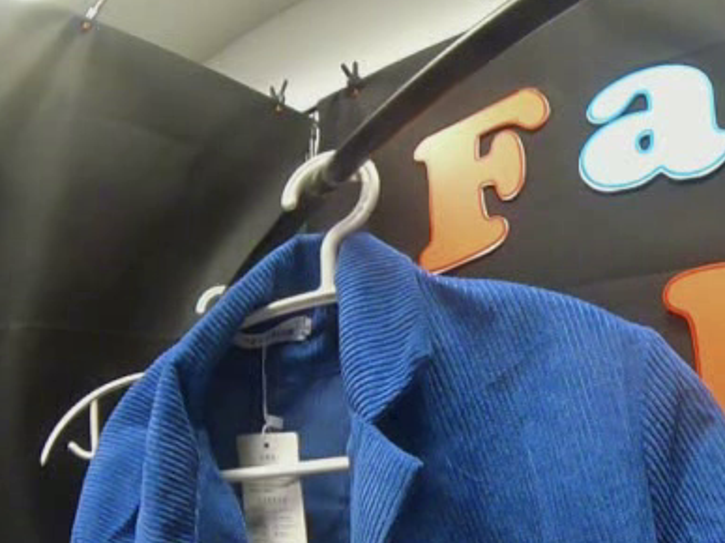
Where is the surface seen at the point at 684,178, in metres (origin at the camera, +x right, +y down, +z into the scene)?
(0.400, -0.151, 0.690)

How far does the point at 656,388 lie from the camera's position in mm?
255

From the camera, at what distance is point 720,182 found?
65.1cm

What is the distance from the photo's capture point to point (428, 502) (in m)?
0.272

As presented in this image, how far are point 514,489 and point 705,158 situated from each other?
622mm

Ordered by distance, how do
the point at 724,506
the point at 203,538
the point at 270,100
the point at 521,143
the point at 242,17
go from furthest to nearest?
the point at 242,17 > the point at 270,100 > the point at 521,143 > the point at 203,538 > the point at 724,506

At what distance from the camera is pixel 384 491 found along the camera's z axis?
0.780 feet

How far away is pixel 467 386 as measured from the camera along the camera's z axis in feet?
0.945

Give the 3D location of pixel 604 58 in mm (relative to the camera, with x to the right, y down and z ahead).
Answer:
(339, -399, 857)

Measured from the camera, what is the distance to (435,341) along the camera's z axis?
298 millimetres

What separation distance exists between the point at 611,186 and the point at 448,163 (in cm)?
31.3

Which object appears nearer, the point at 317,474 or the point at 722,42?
the point at 317,474

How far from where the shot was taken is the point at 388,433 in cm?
28.5

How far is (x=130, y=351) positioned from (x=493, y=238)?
649 millimetres

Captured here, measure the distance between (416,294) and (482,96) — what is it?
80.8 cm

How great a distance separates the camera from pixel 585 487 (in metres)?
0.246

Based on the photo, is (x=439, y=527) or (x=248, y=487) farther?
(x=248, y=487)

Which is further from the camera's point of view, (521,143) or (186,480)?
(521,143)

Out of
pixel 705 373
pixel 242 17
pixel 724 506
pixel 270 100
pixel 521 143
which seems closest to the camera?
pixel 724 506

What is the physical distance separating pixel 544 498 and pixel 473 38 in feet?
0.771

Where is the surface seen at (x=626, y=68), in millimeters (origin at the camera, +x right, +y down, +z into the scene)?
(363, -371, 819)

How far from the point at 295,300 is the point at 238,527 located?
0.494 feet

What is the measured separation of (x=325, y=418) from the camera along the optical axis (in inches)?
13.79
